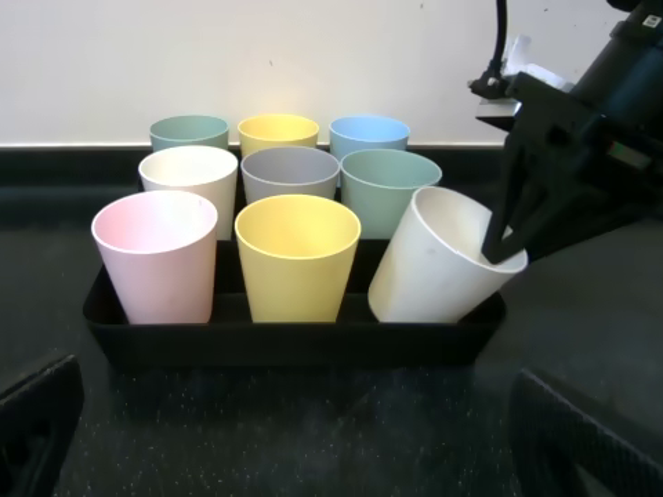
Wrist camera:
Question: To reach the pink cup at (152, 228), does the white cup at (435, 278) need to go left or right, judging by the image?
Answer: left

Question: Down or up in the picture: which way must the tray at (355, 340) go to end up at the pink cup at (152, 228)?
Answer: up

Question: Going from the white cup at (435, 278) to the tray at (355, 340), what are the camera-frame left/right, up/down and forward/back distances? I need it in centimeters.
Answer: left: 4.2 cm, then down: 3.9 cm, then forward: 1.8 cm

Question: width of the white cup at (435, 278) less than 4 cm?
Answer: no

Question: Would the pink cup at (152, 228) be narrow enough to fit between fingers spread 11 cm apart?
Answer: yes

